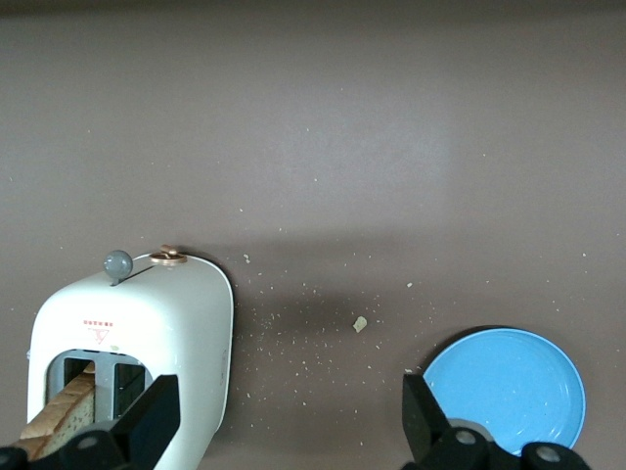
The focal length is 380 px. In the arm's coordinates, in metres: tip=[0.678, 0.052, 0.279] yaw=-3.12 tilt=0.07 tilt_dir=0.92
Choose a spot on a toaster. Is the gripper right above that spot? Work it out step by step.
Toaster: at (142, 320)
Going straight down, the gripper lands at: (318, 257)
Error right in the picture ≈ -0.131 m
Error up in the picture ≈ -0.018 m
Picture right, in the arm's axes = (cos(yaw), sin(yaw)) = (cos(-3.12), sin(-3.12)) = (-1.000, -0.022)
Picture up, in the arm's axes = (-sin(yaw), cos(yaw)) = (0.022, -1.000)
Move = error right · picture right + error up · picture up = -0.131 · (-1.000, -0.022) + (-0.018) · (0.022, -1.000) = (0.131, 0.021) m
New position = tip + move = (0.678, 0.052) + (0.131, 0.021) = (0.809, 0.073) m
Distance to move = √(0.131² + 0.021²) = 0.133 m
Lined up (within 0.02 m)? 0.133 ≥ 0.02, so no
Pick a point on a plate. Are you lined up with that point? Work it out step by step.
Plate: at (503, 379)
Going straight down, the gripper lands at: (318, 257)
Error right in the picture ≈ 0.222 m
Error up in the picture ≈ -0.151 m
Picture right, in the arm's axes = (cos(yaw), sin(yaw)) = (cos(-3.12), sin(-3.12)) = (-1.000, -0.022)
Picture up, in the arm's axes = (-sin(yaw), cos(yaw)) = (0.022, -1.000)
Move = error right · picture right + error up · picture up = 0.222 · (-1.000, -0.022) + (-0.151) · (0.022, -1.000) = (-0.225, 0.146) m
New position = tip + move = (0.678, 0.052) + (-0.225, 0.146) = (0.453, 0.198) m
Distance to move = √((-0.225)² + 0.146²) = 0.268 m
Lined up (within 0.02 m)? 0.268 ≥ 0.02, so no
